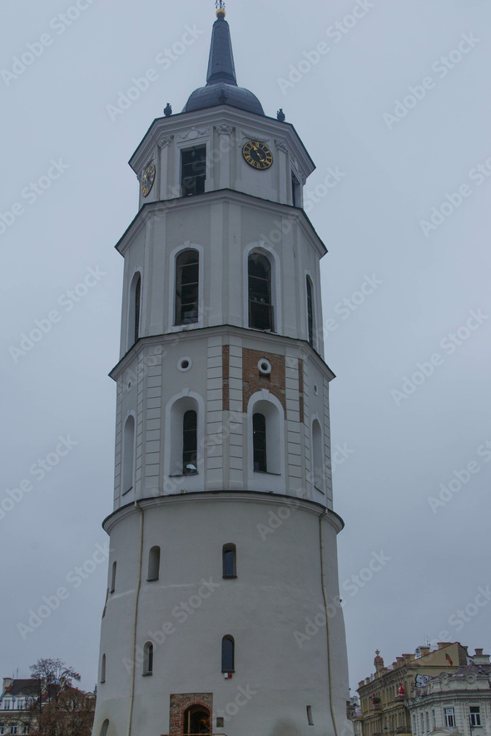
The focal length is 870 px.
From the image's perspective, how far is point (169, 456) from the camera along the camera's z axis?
26.4m

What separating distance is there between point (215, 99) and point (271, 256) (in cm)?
743

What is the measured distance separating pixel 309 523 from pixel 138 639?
19.7 feet

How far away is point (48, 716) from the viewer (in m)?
52.4

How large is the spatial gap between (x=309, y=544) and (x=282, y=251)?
10071 millimetres

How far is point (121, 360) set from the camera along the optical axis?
2969 centimetres

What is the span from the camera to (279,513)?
83.8ft

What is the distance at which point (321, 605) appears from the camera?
25.6 m

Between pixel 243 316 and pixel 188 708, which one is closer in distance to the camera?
pixel 188 708

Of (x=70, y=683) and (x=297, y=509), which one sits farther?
(x=70, y=683)

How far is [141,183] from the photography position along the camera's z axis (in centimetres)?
3329

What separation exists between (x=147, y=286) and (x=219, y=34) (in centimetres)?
1438

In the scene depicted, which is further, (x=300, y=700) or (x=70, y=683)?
(x=70, y=683)

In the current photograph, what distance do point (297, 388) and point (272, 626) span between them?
298 inches

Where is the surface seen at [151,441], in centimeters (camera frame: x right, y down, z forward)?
(-290, 226, 2673)

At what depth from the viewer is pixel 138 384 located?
92.7ft

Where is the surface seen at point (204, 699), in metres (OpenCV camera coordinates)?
(-1.08, 8.68, 22.91)

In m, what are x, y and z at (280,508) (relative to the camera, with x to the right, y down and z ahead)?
(1.01, 4.11, 25.61)

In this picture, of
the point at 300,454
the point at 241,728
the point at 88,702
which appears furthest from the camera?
the point at 88,702

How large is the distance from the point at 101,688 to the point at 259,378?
34.0 ft

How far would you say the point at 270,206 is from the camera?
99.0 feet

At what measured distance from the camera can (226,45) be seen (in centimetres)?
3705

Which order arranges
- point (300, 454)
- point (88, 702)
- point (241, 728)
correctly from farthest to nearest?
point (88, 702), point (300, 454), point (241, 728)
